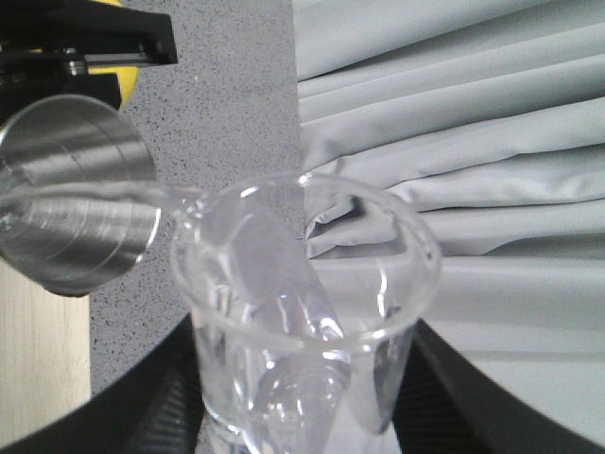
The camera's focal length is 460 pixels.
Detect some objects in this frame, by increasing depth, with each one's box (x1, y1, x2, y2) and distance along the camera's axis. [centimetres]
1. yellow object: [89, 0, 139, 107], 25.1 cm
2. gray curtain: [294, 0, 605, 444], 49.3 cm

